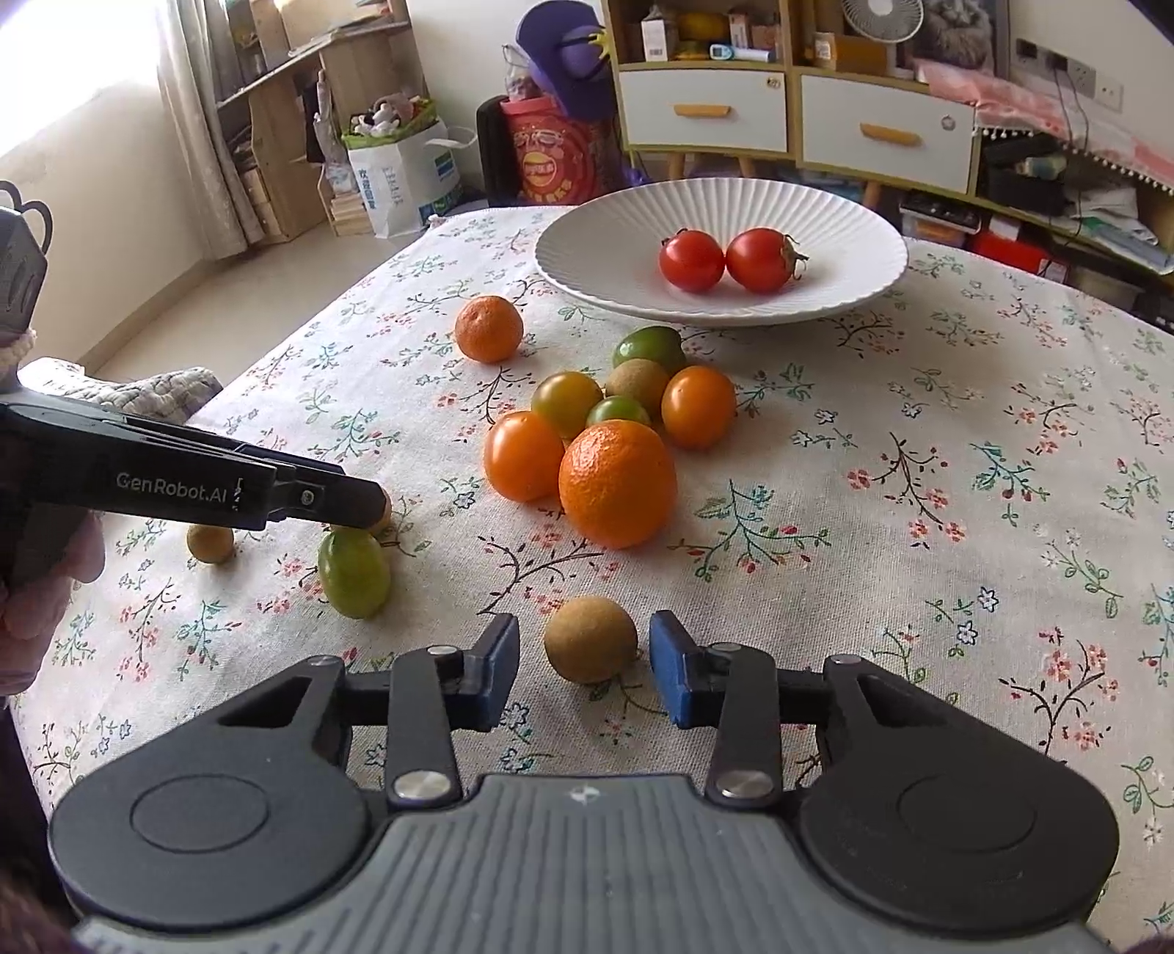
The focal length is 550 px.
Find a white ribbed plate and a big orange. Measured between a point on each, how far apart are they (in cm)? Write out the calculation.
White ribbed plate: pixel (596, 253), depth ≈ 29.9 cm
Big orange: pixel (617, 475), depth ≈ 16.8 cm
Difference in the image plane ≈ 13.7 cm
Depth difference = 29.9 − 16.8 = 13.1 cm
Total distance = √(difference in the image plane² + depth difference²) = √(13.7² + 13.1²) = 19.0 cm
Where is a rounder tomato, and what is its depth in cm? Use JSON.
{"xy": [690, 256], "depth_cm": 27.0}
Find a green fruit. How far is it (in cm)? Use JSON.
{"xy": [352, 568], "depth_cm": 17.7}
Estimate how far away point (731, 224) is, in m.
0.32
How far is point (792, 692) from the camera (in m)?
0.09
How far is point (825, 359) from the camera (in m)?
0.24
